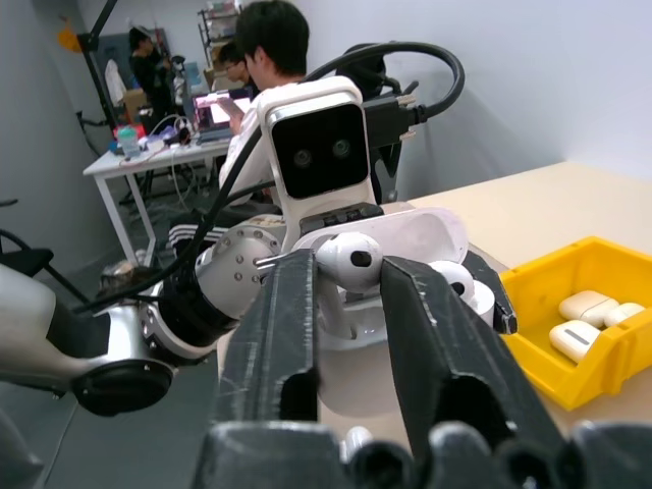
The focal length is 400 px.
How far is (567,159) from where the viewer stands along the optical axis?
84.5cm

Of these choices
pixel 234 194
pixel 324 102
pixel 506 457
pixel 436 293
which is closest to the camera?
pixel 506 457

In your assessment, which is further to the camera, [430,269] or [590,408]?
[590,408]

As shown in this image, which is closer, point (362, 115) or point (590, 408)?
point (362, 115)

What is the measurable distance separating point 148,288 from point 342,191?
179mm

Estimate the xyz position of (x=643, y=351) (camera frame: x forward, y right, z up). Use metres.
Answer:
(0.301, 0.245, -0.083)

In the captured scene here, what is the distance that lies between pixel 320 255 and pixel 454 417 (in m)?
0.06

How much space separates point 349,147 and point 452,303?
117mm

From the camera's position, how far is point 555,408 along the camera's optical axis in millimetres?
318

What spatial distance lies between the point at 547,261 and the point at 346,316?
34.1 cm

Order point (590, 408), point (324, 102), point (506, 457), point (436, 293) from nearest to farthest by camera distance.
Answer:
1. point (506, 457)
2. point (436, 293)
3. point (324, 102)
4. point (590, 408)

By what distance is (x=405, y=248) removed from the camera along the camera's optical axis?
120 mm

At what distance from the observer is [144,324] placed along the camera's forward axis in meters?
0.29

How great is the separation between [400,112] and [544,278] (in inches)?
11.40

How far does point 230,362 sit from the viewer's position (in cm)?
6.2

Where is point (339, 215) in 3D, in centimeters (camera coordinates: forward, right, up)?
(18.1, 0.9, 1.2)

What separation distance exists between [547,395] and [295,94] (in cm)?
31.5

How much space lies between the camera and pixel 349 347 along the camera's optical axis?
11.7 cm

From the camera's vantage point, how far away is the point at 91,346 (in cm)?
27.4

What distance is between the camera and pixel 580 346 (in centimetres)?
34.9

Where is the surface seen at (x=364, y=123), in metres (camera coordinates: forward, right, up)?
(0.172, 0.019, 0.051)

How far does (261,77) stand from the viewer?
1.02 metres

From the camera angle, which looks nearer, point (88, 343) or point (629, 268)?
point (88, 343)
